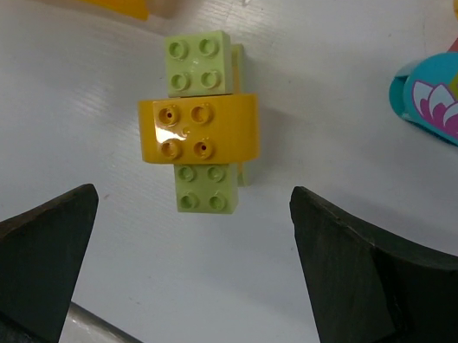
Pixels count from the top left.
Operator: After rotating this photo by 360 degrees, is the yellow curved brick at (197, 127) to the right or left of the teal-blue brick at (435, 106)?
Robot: Left.
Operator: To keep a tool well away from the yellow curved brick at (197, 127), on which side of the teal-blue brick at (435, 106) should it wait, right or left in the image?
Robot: Right.
